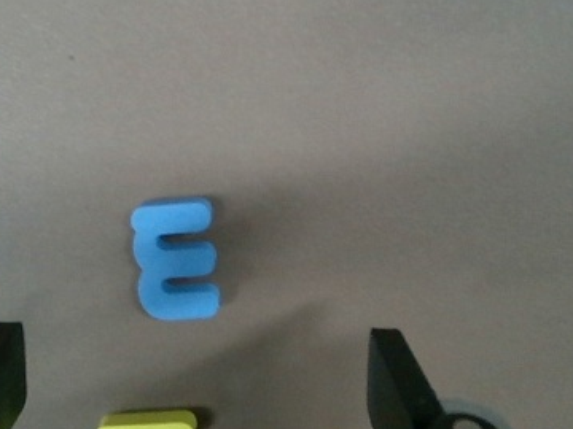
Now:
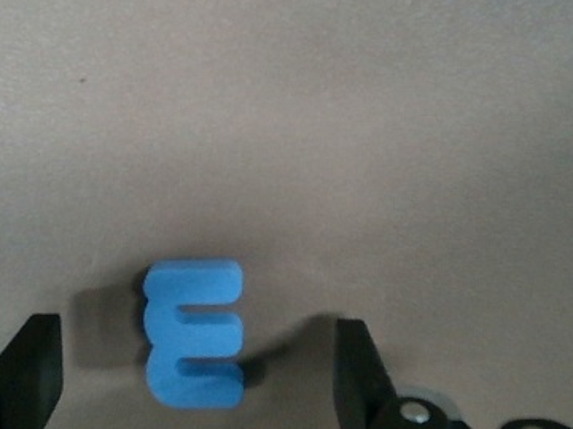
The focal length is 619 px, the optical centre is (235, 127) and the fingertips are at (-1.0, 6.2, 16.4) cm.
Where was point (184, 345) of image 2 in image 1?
[167, 268]
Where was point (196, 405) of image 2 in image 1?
[179, 317]
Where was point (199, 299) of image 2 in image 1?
[179, 229]
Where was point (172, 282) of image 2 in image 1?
[156, 216]
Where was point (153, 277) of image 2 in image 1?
[140, 213]
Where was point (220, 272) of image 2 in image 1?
[193, 206]
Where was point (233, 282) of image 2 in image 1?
[204, 213]
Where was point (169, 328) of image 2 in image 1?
[154, 254]
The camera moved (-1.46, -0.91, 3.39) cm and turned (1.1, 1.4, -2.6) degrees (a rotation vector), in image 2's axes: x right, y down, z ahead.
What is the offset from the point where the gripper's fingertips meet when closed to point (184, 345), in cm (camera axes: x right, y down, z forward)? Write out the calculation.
Match in image 1: (167, 268)
Lens distortion: small
Corrected for the turn = (167, 268) rotated by (-1.1, -1.4, 2.6) degrees = (145, 277)
Shift in y = 277 - 345 = -68 px
Pixels from centre = 277 - 127 = 150 px
Depth = (focal length * move down - pixels from centre * move ahead) / shift = (619 * (-0.91) - 150 * 3.39) / (-68) = (-563.29 - 508.5) / (-68) = -1071.79 / (-68) = 15.8 cm
Right of the camera = (x - centre x) * depth / focal length = (184 - 235) * 15.8 / 619 = -1.3 cm
Down from the camera = (y - centre y) * depth / focal length = (345 - 127) * 15.8 / 619 = 5.6 cm
Offset = (right, down, depth) - fingertips = (-1.3, 5.6, 15.8) - (-1.0, 6.2, 16.4) = (-0.3, -0.6, -0.6) cm
If I closed now, would that point be between the fingertips? yes
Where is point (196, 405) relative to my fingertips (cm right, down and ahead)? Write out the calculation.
Match in image 1: (179, 317)
Lens distortion: small
Corrected for the turn = (179, 317) rotated by (-1.1, -1.4, 2.6) degrees = (154, 327)
Shift in y = 327 - 405 = -78 px
Pixels from centre = 327 - 127 = 200 px
Depth = (focal length * move down - pixels from centre * move ahead) / shift = (619 * (-0.91) - 200 * 3.39) / (-78) = (-563.29 - 678) / (-78) = -1241.29 / (-78) = 15.9 cm
Right of the camera = (x - centre x) * depth / focal length = (196 - 235) * 15.9 / 619 = -1.0 cm
Down from the camera = (y - centre y) * depth / focal length = (405 - 127) * 15.9 / 619 = 7.1 cm
Offset = (right, down, depth) - fingertips = (-1.0, 7.1, 15.9) - (-1.0, 6.2, 16.4) = (0.0, 0.9, -0.5) cm
If I closed now, would that point be between the fingertips? yes
